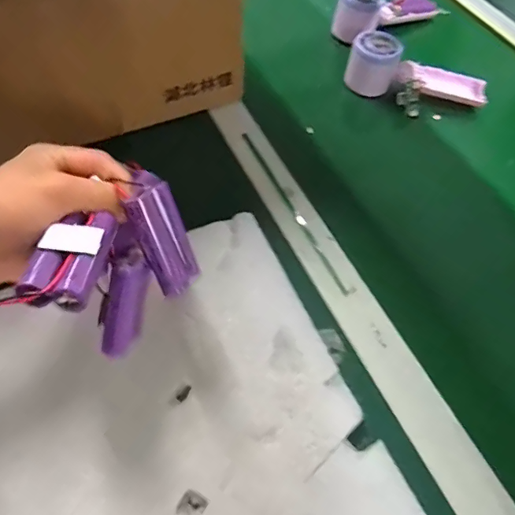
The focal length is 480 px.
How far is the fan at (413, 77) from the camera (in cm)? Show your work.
Opposite edges: (353, 40), (484, 105)
Actual size ≈ 17.5 cm
Size in pixels = √((484 − 353)² + (105 − 40)²) = 146 px
Depth = focal length × actual size ÷ size in pixels = 480 × 17.5 ÷ 146 = 57.5 cm
